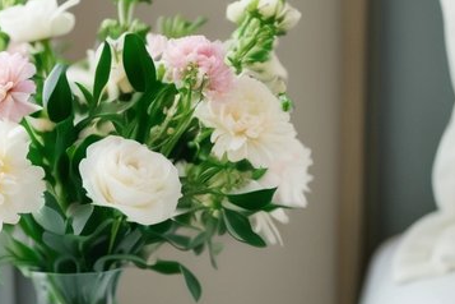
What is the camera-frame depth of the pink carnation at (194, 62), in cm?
140.1
